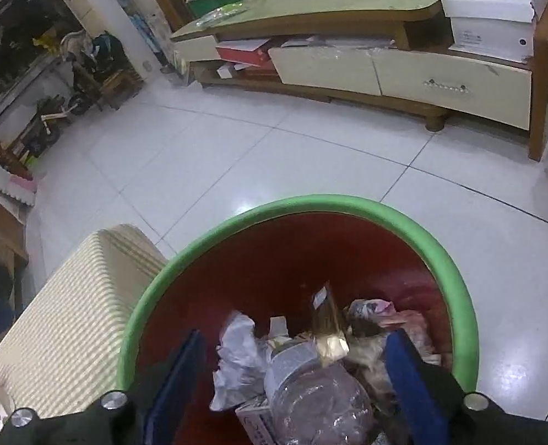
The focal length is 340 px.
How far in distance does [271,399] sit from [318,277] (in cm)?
13.7

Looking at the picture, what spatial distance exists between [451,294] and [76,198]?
6.919 ft

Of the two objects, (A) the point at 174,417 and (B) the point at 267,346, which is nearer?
(A) the point at 174,417

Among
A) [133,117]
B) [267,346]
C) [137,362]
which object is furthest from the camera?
[133,117]

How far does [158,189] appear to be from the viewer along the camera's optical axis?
4.499 feet

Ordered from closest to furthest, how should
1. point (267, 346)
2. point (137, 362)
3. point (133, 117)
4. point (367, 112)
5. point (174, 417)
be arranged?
point (174, 417) → point (137, 362) → point (267, 346) → point (367, 112) → point (133, 117)

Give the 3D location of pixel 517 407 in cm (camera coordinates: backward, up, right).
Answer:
(-41.8, -32.0, 43.1)

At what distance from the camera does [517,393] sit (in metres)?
0.434

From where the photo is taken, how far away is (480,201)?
708 millimetres

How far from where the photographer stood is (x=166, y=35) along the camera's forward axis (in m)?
2.411

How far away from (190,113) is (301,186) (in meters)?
1.054

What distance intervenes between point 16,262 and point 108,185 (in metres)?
0.742

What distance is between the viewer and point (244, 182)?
1.129m

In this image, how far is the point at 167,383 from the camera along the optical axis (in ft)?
0.280

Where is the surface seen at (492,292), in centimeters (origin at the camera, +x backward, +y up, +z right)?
(-57.1, -13.4, 43.8)

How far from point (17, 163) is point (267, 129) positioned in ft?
10.567

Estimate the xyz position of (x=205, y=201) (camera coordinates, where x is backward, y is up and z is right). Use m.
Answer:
(-1.157, 0.073, -0.237)

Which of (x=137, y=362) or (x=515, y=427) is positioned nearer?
(x=515, y=427)

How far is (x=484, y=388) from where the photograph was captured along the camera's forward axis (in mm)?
472

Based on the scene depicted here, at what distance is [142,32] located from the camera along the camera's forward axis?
2.529 m

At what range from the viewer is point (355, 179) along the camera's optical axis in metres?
0.920

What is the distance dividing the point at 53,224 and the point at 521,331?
2238 millimetres

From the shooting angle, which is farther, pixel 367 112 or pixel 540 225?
pixel 367 112
